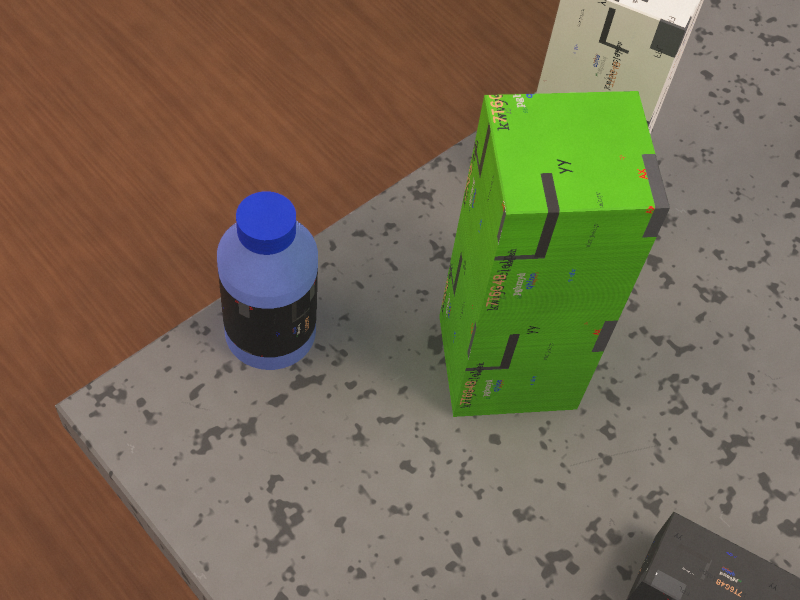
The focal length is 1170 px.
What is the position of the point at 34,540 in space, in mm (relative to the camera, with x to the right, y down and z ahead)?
(-402, 264, 1288)

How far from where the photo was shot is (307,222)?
1537 mm

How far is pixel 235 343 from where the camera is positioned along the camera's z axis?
0.658m

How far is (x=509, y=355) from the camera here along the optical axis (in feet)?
1.984

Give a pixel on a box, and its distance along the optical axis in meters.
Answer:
(547, 247), 0.520 meters

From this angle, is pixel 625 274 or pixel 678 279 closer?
pixel 625 274

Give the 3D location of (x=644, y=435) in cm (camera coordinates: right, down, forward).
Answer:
(13.9, 7.7, 66.6)

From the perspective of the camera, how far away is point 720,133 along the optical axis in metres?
0.788

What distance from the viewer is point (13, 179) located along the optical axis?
1.537 meters

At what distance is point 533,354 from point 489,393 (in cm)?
4.6

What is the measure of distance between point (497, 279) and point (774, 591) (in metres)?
0.215

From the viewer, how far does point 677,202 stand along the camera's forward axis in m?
0.755

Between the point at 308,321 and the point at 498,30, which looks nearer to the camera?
the point at 308,321

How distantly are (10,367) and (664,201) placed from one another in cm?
106.9

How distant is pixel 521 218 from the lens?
49.9cm

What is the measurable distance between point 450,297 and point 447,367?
0.046 metres

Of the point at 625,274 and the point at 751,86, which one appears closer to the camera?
the point at 625,274

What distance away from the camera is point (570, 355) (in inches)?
24.09
